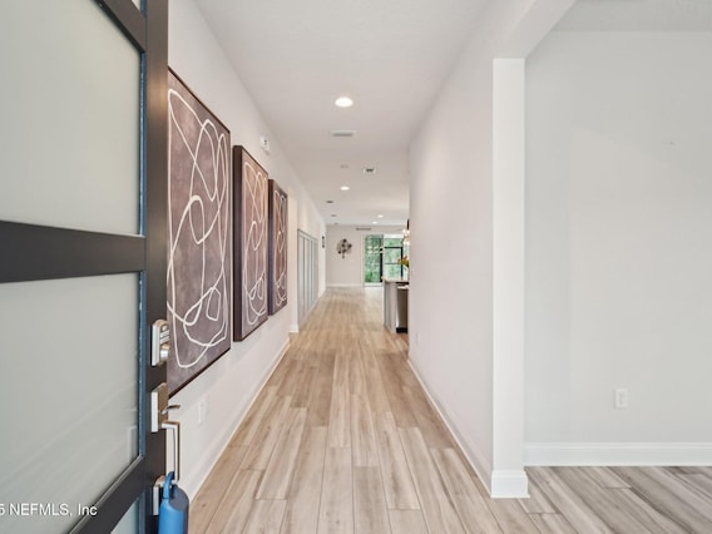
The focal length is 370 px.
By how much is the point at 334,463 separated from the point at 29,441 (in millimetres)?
1900

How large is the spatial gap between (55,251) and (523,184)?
1910 mm

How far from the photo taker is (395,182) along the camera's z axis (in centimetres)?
642

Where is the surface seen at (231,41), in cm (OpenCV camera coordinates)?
(-78, -141, 231)

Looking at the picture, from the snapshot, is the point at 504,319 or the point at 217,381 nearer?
the point at 504,319

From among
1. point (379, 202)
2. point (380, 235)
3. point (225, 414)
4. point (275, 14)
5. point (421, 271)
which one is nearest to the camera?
point (275, 14)

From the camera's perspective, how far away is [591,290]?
2.21 metres

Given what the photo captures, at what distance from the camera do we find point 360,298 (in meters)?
11.1

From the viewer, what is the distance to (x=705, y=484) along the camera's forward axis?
6.63 ft

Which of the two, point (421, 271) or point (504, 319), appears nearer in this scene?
point (504, 319)

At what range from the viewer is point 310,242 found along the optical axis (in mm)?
8379

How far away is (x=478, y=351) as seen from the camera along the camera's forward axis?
85.0 inches

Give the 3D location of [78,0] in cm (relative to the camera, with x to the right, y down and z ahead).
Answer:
(-52, -50, 69)

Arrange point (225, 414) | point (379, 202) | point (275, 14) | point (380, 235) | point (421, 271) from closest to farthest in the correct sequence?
point (275, 14)
point (225, 414)
point (421, 271)
point (379, 202)
point (380, 235)

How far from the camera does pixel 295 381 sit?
3.74 m

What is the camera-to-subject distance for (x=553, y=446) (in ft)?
7.31

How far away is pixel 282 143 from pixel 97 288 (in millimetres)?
3884

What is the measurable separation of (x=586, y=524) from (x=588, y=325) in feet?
3.42

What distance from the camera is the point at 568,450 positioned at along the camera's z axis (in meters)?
2.22

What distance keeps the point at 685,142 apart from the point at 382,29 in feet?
6.37

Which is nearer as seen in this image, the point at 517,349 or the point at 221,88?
the point at 517,349

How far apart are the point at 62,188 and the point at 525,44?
1.99 meters

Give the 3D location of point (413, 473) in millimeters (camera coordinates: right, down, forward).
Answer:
(332, 1197, 2132)
